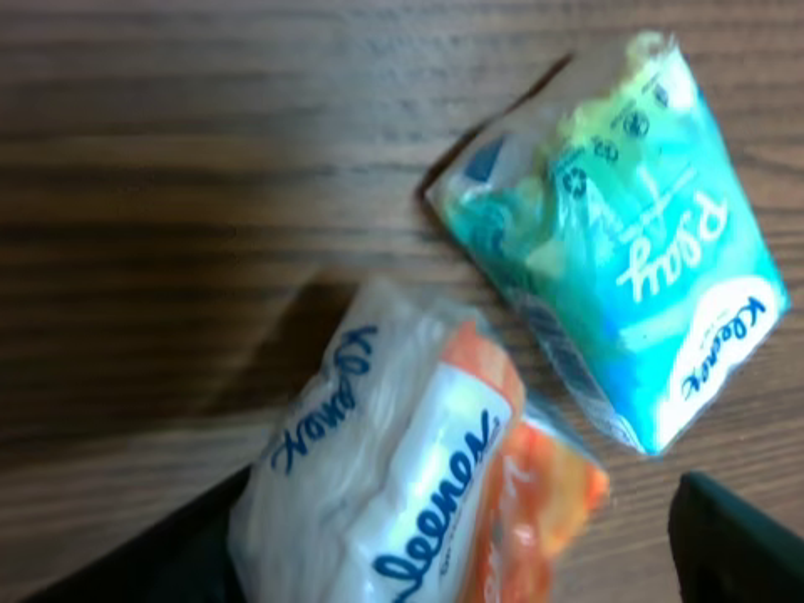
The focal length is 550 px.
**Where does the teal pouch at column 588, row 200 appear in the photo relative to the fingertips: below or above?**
above

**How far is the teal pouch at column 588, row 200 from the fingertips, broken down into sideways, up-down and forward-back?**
right 0.020 m; up 0.047 m; forward 0.021 m

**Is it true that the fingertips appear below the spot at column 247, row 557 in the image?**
no

